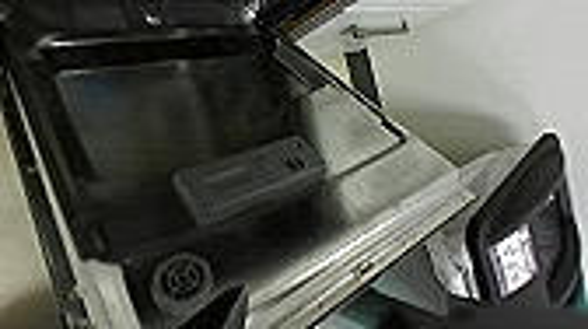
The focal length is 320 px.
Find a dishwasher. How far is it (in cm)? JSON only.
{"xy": [264, 201], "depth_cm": 42.1}
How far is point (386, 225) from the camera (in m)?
0.445
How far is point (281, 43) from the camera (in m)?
0.808
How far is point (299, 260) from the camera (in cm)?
36.3
